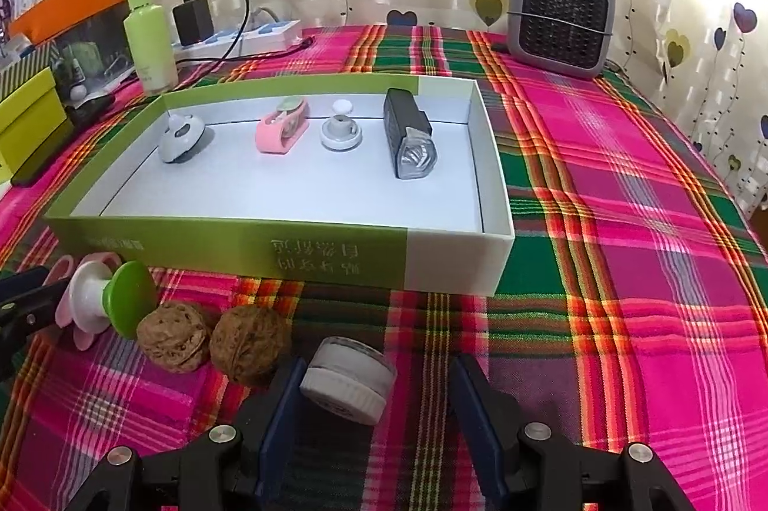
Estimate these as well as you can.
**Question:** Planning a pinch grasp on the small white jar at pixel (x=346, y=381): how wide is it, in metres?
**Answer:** 0.026 m

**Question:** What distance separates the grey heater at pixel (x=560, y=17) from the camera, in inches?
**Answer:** 10.6 in

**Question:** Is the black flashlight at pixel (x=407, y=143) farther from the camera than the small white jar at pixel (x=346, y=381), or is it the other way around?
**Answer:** The black flashlight

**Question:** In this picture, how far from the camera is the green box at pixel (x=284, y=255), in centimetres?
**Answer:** 13.6 cm

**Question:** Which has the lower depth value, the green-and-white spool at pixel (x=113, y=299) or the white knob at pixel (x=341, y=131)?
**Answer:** The green-and-white spool

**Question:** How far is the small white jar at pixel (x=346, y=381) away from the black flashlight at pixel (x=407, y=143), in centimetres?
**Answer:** 12.1 cm

